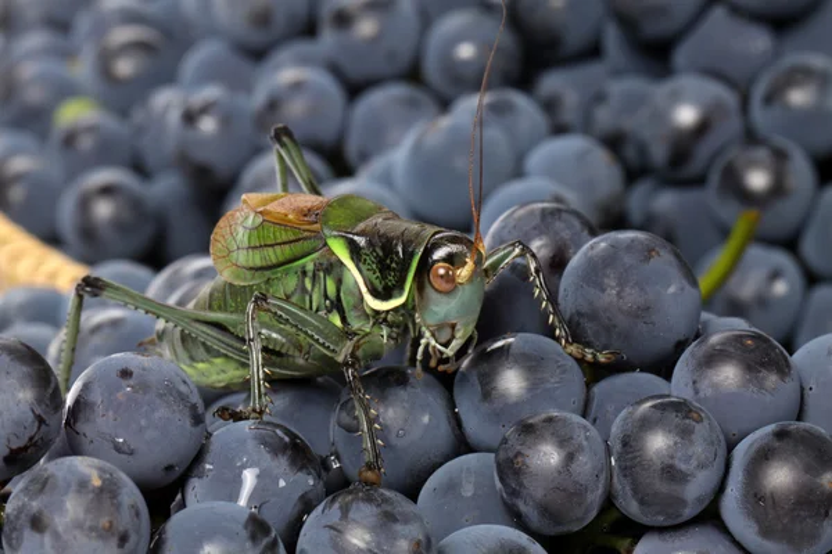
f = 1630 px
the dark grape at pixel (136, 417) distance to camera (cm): 14
